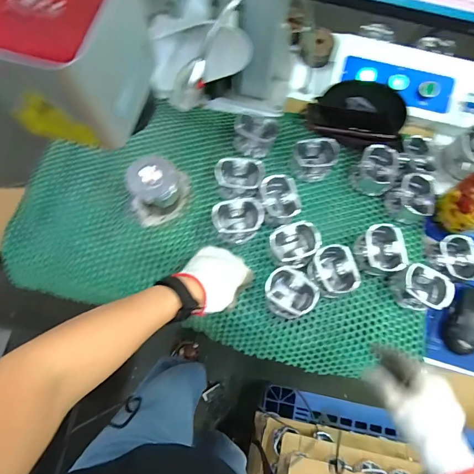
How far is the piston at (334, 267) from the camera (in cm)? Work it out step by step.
Edges: (324, 246), (343, 295)
True span ≈ 8.3 cm
Span in pixels = √((343 - 324)² + (295 - 246)²) = 53 px
Focal length ≈ 340 px
Depth = focal length · true span / span in pixels = 340 · 8.3 / 53 = 53.2 cm
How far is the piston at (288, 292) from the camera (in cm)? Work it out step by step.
Edges: (264, 292), (319, 292)
True span ≈ 8.5 cm
Span in pixels = 319 - 264 = 55 px
Depth = focal length · true span / span in pixels = 340 · 8.5 / 55 = 52.5 cm
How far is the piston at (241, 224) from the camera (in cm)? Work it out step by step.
Edges: (211, 219), (264, 219)
True span ≈ 8.5 cm
Span in pixels = 264 - 211 = 53 px
Depth = focal length · true span / span in pixels = 340 · 8.5 / 53 = 54.5 cm
